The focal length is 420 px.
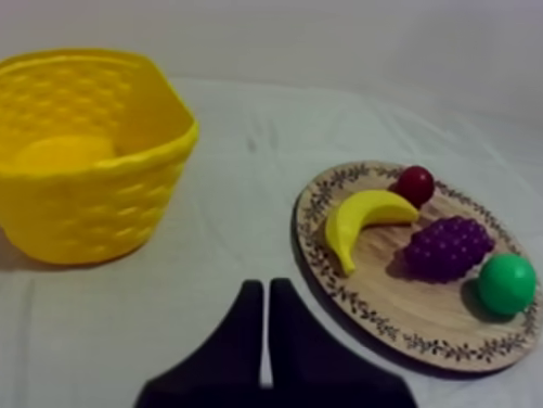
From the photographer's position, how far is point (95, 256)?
329 millimetres

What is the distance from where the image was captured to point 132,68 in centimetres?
43.8

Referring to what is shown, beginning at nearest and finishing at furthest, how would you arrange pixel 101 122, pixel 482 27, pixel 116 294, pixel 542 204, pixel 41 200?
1. pixel 41 200
2. pixel 116 294
3. pixel 101 122
4. pixel 542 204
5. pixel 482 27

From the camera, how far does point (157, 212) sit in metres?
0.350

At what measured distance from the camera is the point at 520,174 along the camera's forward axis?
715 millimetres

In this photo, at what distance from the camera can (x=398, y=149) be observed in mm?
647

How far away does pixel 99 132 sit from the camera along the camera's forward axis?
47.4 centimetres

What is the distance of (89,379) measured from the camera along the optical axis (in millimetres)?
260

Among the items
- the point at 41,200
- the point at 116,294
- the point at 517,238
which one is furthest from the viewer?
the point at 517,238

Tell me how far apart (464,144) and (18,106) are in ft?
2.407

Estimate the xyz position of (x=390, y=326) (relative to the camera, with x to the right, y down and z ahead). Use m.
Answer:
(0.108, 0.109, 0.356)

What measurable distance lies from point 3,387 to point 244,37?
23.91 inches

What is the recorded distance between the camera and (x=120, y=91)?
45.4 centimetres

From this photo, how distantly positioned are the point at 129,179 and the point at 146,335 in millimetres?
120

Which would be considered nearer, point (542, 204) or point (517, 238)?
point (517, 238)

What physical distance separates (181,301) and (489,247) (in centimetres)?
33.4

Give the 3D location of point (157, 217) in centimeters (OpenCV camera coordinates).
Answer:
(-9.9, 1.2, 35.7)

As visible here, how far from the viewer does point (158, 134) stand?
1.290 ft

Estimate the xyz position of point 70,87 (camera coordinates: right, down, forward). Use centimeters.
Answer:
(-23.1, -13.6, 43.2)

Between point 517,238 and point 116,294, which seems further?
point 517,238

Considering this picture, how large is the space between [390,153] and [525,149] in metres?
0.452

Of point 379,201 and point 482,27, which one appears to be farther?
point 482,27

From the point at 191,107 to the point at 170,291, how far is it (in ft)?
1.092
